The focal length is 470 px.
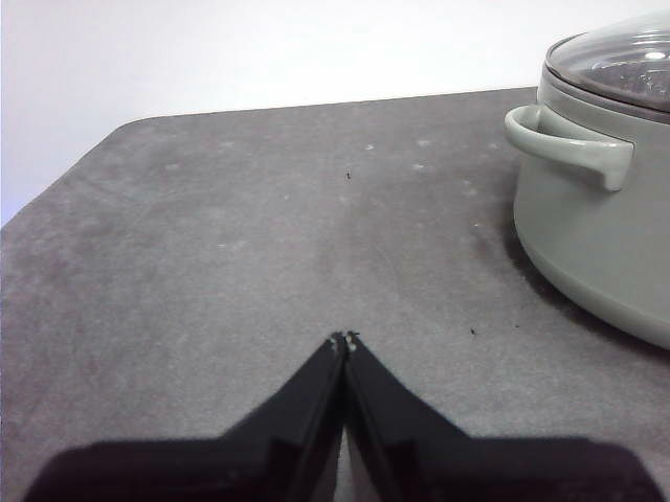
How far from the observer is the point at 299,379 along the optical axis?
10.1 cm

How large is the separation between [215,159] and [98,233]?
0.185 metres

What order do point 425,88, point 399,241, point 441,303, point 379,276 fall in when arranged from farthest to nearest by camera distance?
point 425,88 > point 399,241 > point 379,276 > point 441,303

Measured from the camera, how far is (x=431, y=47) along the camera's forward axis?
2.378ft

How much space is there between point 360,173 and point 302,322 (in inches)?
9.64

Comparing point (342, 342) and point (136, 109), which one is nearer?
point (342, 342)

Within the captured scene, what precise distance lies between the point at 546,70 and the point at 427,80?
1.627 feet

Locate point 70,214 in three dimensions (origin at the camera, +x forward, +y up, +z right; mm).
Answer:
(490, 38, -279)

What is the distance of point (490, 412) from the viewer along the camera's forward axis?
251 mm

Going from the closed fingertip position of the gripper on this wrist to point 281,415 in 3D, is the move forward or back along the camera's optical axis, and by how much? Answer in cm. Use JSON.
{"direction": "back", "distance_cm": 4.7}

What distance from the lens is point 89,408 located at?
0.274 m

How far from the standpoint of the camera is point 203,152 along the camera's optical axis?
617 mm

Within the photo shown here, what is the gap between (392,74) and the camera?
2.446 ft

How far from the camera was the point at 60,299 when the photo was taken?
36.6 centimetres

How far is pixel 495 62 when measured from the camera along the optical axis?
0.742m

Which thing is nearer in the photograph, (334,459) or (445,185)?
(334,459)

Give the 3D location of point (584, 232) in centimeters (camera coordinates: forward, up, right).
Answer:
(26.0, 1.0, 13.2)

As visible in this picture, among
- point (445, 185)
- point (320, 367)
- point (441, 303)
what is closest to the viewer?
point (320, 367)

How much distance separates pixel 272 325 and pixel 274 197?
19.9cm

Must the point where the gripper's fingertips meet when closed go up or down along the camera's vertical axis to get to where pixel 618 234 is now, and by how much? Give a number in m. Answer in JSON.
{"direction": "up", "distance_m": 0.035}

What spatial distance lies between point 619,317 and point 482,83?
0.586 m

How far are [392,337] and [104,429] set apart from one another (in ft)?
0.567

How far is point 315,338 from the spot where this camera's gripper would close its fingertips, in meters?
0.179

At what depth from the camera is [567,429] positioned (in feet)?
0.784

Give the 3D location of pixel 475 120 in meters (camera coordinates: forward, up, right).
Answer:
(0.628, 0.173, 0.175)

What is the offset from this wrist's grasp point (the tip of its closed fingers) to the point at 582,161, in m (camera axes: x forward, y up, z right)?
(0.098, 0.070, 0.116)

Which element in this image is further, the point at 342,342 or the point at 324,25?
the point at 324,25
